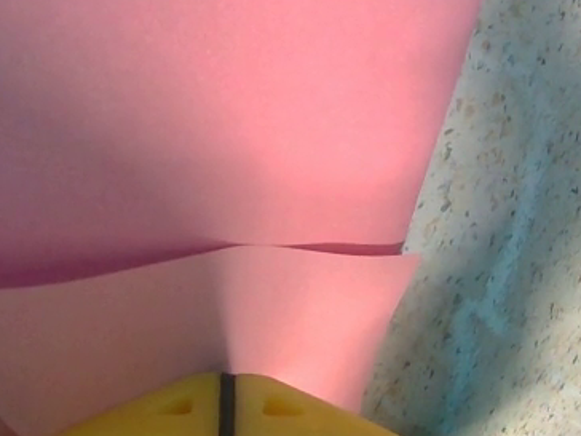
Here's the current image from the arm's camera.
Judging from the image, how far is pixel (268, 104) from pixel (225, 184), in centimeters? 1.2 cm
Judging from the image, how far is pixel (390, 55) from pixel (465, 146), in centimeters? 3.4 cm
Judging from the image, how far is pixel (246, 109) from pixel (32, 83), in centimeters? 2.9 cm
